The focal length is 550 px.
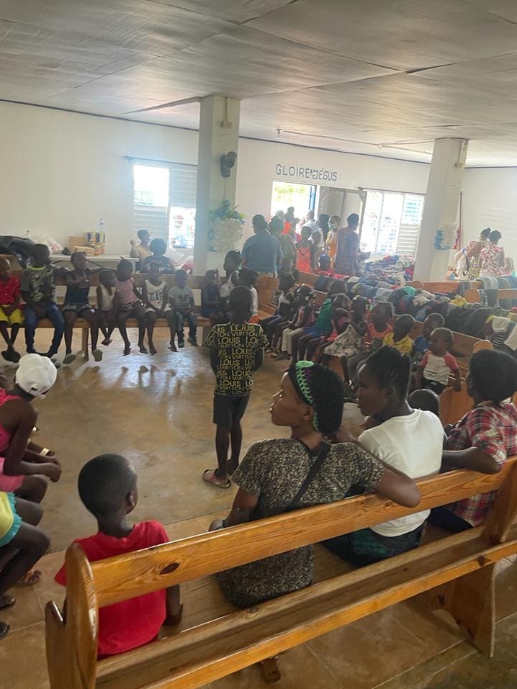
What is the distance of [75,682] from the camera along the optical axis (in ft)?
4.99

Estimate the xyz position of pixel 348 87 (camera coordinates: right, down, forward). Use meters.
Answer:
(0.97, -2.75, 5.87)

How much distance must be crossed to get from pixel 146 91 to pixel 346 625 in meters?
6.68

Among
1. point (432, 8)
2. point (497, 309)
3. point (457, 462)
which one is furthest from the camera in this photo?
point (497, 309)

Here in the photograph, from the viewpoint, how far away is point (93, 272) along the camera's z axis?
6492 mm

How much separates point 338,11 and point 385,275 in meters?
6.11

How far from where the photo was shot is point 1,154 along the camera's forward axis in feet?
30.7

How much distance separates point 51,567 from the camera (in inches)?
106

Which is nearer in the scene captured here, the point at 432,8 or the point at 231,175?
the point at 432,8

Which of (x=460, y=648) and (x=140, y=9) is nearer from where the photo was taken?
(x=460, y=648)

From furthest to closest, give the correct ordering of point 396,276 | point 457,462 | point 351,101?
point 396,276
point 351,101
point 457,462

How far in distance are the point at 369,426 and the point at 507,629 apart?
3.93 feet

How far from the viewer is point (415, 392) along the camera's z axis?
10.6 ft

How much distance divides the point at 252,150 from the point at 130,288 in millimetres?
6859

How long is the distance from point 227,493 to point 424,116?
614cm

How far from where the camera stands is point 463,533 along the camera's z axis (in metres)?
2.43

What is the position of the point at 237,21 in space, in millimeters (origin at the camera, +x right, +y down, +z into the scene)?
(-141, -2226, 3797)

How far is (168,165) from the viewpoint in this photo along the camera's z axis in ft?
36.1

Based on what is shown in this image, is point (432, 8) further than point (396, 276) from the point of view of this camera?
No

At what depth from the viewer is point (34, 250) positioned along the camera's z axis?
5767 millimetres

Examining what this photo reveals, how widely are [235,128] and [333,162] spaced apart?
21.3 ft

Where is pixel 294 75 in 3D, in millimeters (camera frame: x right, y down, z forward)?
(353, -2658, 5418)

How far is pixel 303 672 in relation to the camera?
2.23m
